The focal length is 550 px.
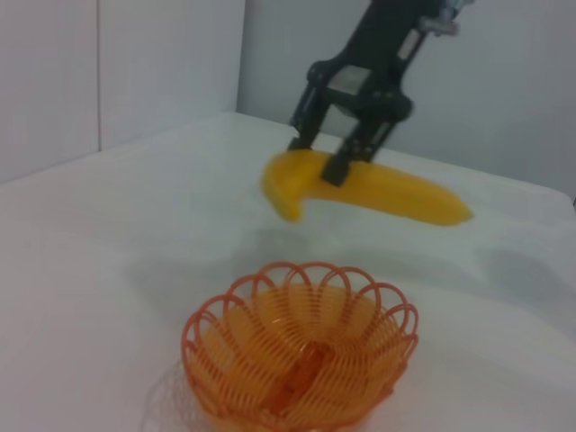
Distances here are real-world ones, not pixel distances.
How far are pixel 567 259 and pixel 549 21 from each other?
0.429 metres

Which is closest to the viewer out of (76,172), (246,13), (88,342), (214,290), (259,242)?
(88,342)

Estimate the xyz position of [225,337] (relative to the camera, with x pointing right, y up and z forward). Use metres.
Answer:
(-0.039, -0.081, 0.375)

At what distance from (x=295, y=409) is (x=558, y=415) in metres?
0.198

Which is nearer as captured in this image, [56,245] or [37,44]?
[56,245]

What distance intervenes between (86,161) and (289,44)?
1.567 ft

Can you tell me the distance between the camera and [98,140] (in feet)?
2.481

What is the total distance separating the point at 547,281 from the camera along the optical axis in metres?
0.587

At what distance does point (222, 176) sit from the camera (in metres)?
0.745

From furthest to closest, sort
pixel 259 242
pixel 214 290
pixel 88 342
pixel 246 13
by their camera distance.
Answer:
pixel 246 13, pixel 259 242, pixel 214 290, pixel 88 342

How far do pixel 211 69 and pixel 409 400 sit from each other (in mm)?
735

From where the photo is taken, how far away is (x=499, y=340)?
472 millimetres

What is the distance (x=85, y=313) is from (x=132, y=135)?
0.442 meters

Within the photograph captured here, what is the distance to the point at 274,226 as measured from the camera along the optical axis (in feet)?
2.041

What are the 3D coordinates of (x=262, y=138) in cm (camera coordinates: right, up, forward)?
(-3.4, 13.8, 93.8)

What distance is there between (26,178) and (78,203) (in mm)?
93

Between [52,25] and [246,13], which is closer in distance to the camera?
[52,25]

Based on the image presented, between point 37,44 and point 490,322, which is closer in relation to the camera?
point 490,322

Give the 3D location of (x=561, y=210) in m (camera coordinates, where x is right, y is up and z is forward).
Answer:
(0.402, 0.012, 0.799)

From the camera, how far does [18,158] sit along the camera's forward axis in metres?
0.637

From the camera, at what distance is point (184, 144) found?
852 mm

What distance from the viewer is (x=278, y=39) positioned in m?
1.035

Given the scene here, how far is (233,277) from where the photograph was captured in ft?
1.665
